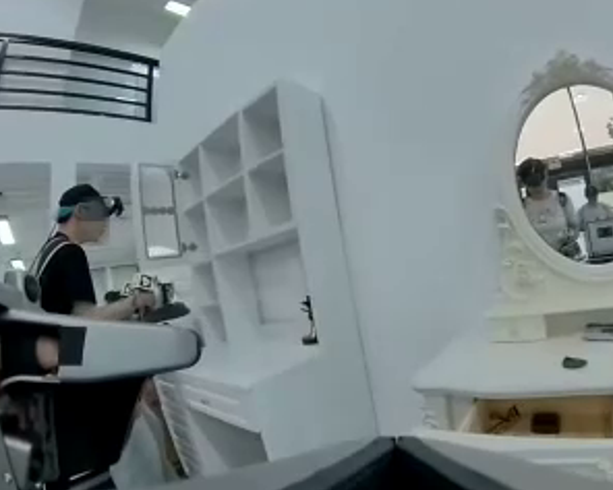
How far is the surface at (x=226, y=362) from where the picture was taken? Answer: 1.33 m.
How far is the surface at (x=216, y=27) from where the picture was taken? Answer: 2.23 m.
How far is the surface at (x=257, y=36) from where the picture was taken? Answer: 1.83 m.
How far is the surface at (x=359, y=389) from where the picture was taken? Answer: 1.29 m.
How far is the surface at (x=411, y=40) from where the picture was taken? Answer: 1.11 m.
How far is the surface at (x=382, y=154) from where the picture was taken? Answer: 1.23 m.
The surface at (x=564, y=11) is how far from the camera? Answer: 0.69 m.
